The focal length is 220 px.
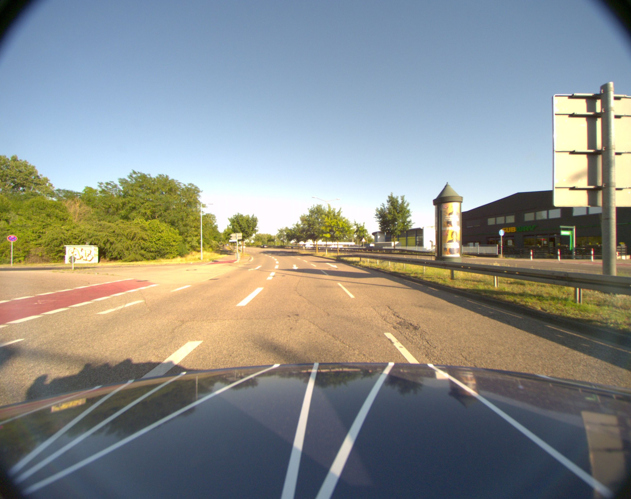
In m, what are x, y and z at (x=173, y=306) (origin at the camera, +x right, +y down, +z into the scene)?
(-4.48, 1.70, 6.96)

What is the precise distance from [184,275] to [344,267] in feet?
37.0

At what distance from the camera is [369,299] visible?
23.5ft

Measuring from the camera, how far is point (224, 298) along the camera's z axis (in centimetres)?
798

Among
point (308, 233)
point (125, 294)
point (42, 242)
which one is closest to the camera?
point (125, 294)

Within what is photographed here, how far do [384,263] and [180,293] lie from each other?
1283 cm

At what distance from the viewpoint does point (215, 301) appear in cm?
746

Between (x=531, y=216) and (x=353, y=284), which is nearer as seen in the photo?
(x=353, y=284)

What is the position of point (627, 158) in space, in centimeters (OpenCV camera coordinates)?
(846, -252, 602)

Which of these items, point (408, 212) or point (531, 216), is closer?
point (531, 216)

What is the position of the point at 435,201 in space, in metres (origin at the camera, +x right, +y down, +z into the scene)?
(7.78, -3.30, 14.47)

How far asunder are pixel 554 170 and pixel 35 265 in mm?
38941

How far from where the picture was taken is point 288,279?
1247cm

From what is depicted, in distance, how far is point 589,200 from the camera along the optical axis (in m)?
6.01

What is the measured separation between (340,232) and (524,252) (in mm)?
22837

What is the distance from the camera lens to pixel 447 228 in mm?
13989

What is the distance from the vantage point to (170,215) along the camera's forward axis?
37037 mm

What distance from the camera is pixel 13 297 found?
8116mm

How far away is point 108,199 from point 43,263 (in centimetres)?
1695

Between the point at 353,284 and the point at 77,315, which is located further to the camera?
the point at 353,284

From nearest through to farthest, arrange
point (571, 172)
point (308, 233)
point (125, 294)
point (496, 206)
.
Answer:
1. point (571, 172)
2. point (125, 294)
3. point (496, 206)
4. point (308, 233)

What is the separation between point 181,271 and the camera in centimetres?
1781

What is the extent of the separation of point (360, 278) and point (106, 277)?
1579cm
